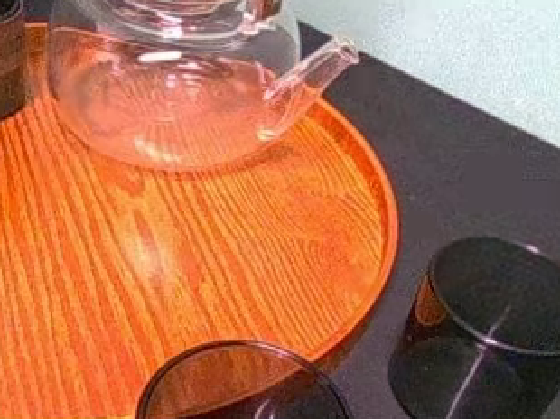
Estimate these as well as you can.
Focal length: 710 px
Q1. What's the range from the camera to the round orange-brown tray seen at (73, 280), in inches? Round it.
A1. 13 in.

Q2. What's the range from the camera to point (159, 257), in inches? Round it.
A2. 13 in.

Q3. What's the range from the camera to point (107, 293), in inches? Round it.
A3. 12 in.

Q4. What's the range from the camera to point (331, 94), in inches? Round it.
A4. 20 in.

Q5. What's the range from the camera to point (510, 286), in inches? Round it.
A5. 12 in.

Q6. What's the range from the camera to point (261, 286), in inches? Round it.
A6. 13 in.

